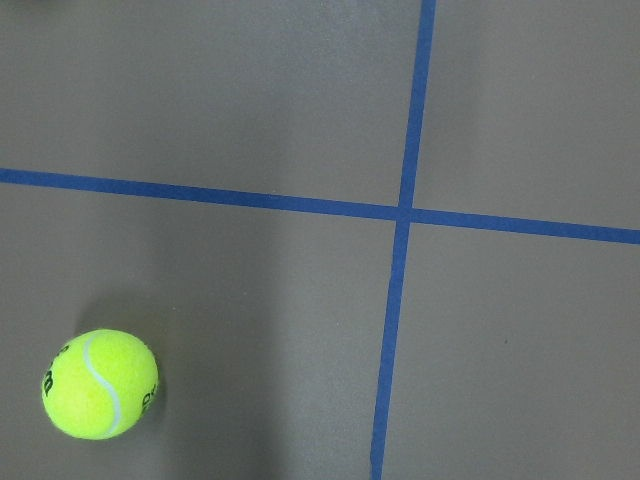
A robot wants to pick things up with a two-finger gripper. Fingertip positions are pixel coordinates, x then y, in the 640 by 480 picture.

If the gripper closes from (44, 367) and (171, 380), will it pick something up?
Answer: Yes

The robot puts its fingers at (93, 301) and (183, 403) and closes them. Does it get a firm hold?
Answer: No

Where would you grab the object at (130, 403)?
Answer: [[63, 326], [151, 428]]

